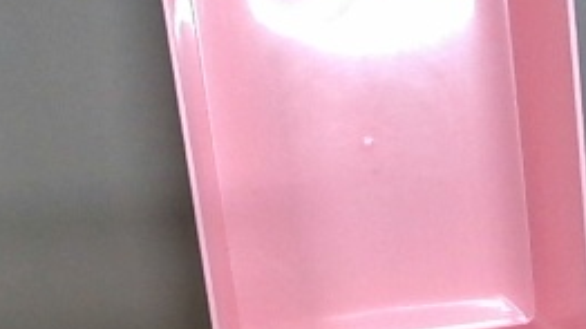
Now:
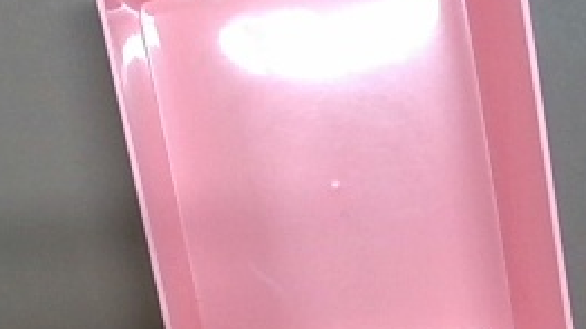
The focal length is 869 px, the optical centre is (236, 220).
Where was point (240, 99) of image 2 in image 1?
[281, 54]
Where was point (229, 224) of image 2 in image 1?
[264, 176]
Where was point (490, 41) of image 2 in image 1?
[530, 7]
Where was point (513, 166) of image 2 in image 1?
[544, 130]
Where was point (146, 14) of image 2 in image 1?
out of view
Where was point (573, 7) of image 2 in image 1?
out of view
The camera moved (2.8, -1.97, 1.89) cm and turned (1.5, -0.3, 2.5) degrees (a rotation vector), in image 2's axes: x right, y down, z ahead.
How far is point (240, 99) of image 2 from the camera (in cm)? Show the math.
Match in image 1: (281, 54)
Lens distortion: small
With the camera's turn undone = (281, 54) rotated by (-1.5, 0.3, -2.5) degrees = (279, 76)
Parallax in x = 279 - 240 = 39 px
Pixels from centre = 279 - 236 = 43 px
Depth = (focal length * move right - pixels from centre * move ahead) / parallax = (869 * 2.8 - 43 * 1.89) / 39 = (2433.2 - 81.27) / 39 = 2351.93 / 39 = 60.3 cm
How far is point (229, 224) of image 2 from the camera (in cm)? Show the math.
Match in image 1: (264, 176)
Lens distortion: small
With the camera's turn undone = (264, 176) rotated by (-1.5, 0.3, -2.5) degrees = (267, 197)
Parallax in x = 267 - 229 = 38 px
Pixels from centre = 267 - 236 = 31 px
Depth = (focal length * move right - pixels from centre * move ahead) / parallax = (869 * 2.8 - 31 * 1.89) / 38 = (2433.2 - 58.59) / 38 = 2374.61 / 38 = 62.5 cm
